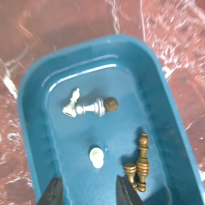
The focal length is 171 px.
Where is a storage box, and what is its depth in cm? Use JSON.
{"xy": [35, 120], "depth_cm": 20.9}
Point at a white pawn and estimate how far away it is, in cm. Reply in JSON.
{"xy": [95, 156], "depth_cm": 22.8}
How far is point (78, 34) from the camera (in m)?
0.267
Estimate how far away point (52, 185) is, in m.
0.085
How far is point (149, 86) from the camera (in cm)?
22.2
